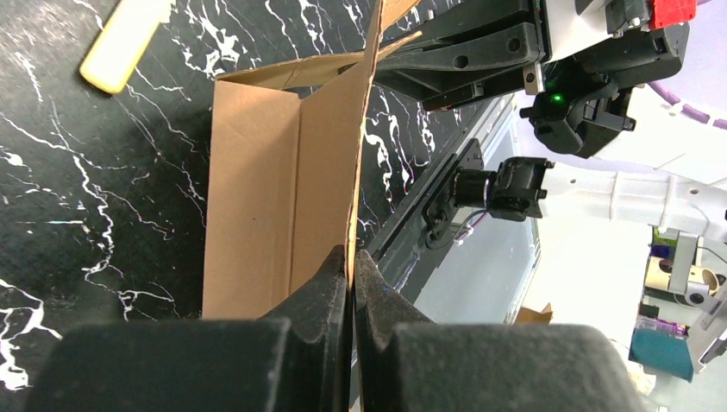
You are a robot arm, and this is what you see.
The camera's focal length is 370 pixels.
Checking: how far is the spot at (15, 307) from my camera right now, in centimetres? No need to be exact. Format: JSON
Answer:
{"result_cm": 22}
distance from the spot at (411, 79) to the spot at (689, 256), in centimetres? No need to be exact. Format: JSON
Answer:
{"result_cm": 86}
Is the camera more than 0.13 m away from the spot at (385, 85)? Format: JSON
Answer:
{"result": true}
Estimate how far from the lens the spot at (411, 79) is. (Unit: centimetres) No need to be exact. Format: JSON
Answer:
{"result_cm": 28}
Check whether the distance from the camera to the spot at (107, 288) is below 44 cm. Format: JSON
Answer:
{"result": true}
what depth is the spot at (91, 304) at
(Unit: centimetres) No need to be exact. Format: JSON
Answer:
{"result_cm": 25}
